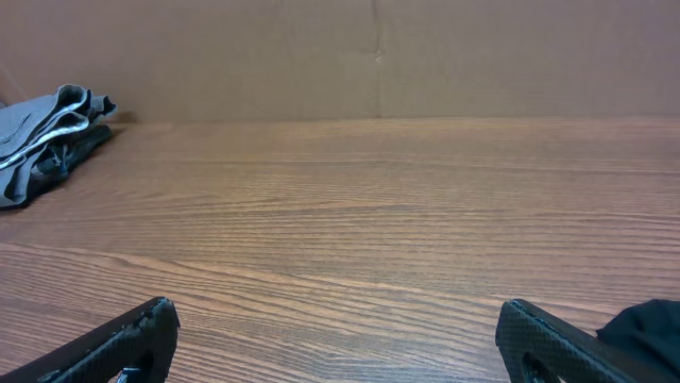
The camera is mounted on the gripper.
Prompt: Is 16 cm more than the distance from the fingertips to the black fabric located at (x=643, y=330)? Reply YES or NO.
Response: NO.

